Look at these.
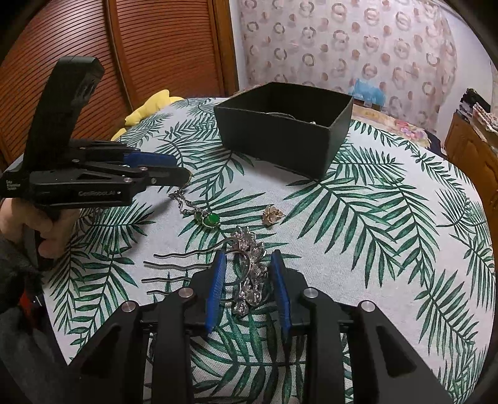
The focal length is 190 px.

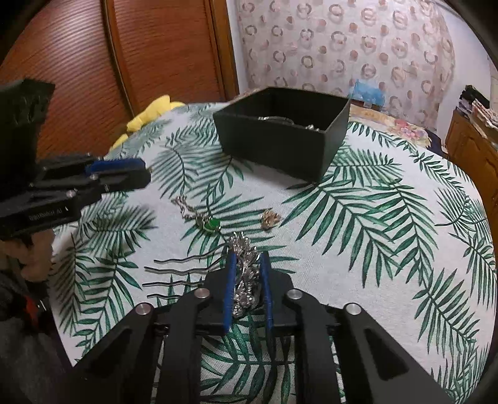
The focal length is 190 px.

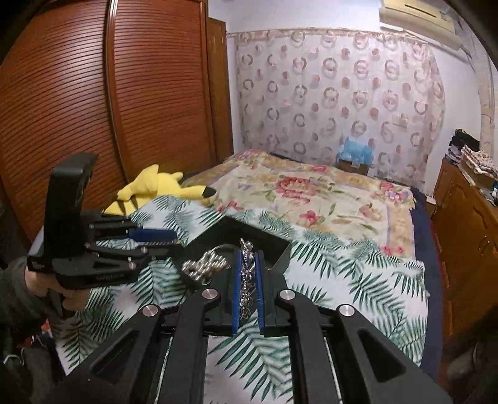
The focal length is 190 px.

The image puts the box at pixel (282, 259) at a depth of 0.254 m.
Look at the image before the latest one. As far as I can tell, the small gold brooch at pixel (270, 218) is 0.155 m from the camera.
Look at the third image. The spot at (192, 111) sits 1.132 m from the camera.
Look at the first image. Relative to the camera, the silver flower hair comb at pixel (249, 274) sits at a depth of 0.115 m.
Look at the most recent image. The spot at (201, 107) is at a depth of 1.188 m.
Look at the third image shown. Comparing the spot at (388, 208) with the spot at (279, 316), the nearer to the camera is the spot at (279, 316).
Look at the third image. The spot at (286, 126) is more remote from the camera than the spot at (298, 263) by 1.657 m.
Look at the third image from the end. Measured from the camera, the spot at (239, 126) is 0.187 m away.
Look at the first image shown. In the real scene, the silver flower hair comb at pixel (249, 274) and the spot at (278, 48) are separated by 2.261 m, point to point.
